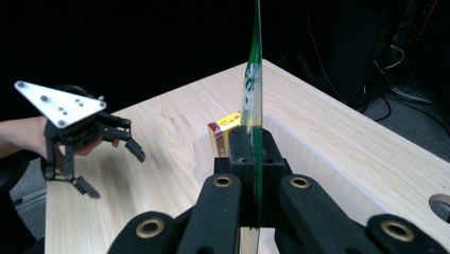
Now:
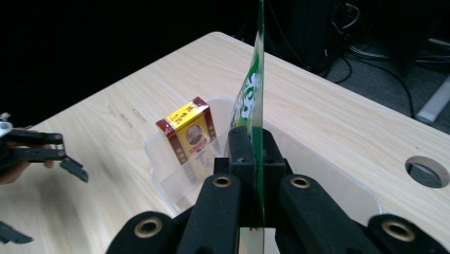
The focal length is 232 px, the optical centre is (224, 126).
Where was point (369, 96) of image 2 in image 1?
[408, 140]
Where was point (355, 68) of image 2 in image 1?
[394, 109]
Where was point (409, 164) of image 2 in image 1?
[434, 201]
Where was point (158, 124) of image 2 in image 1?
[210, 125]
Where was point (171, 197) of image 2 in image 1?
hidden
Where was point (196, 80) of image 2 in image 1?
[238, 98]
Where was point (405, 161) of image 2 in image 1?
[430, 197]
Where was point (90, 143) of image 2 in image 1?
[143, 137]
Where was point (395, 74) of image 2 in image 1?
[439, 121]
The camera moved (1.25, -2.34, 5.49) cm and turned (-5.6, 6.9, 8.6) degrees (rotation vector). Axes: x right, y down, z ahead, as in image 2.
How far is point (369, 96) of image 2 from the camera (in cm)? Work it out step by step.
In image 1: (408, 140)
Lens distortion: small
Corrected for the turn = (408, 140) rotated by (5.6, -6.9, -8.6) degrees = (365, 94)
Parallax in x = 365 - 369 = -4 px, too small to triangulate
Estimated depth ≈ 131.1 cm
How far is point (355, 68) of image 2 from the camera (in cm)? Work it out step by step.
In image 1: (394, 109)
Lens distortion: small
Corrected for the turn = (394, 109) rotated by (5.6, -6.9, -8.6) degrees = (351, 66)
Parallax in x = 351 - 355 = -4 px, too small to triangulate
Estimated depth ≈ 148.6 cm
